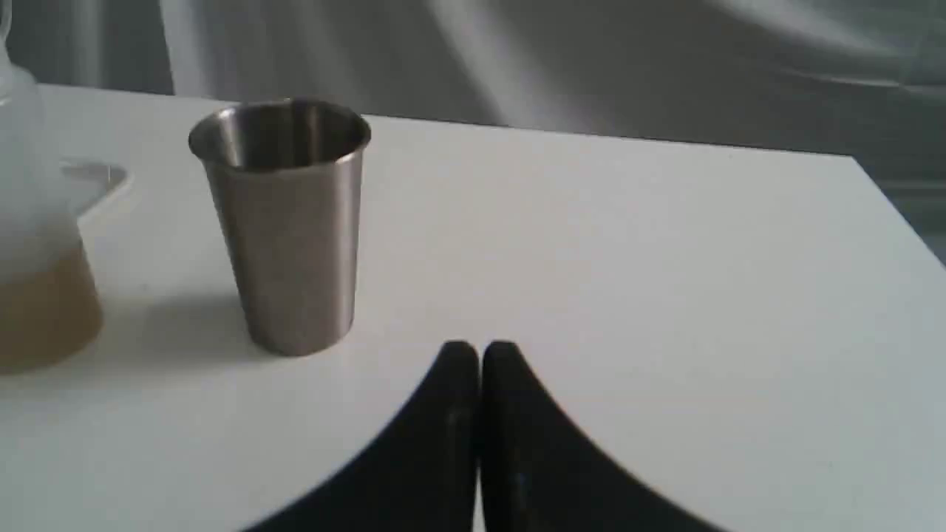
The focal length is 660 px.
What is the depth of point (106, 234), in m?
0.46
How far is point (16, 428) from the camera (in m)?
0.32
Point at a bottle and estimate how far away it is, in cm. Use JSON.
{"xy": [37, 296], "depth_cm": 34.1}
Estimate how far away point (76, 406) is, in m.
0.33
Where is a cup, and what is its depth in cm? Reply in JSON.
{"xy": [285, 221], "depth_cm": 32.3}
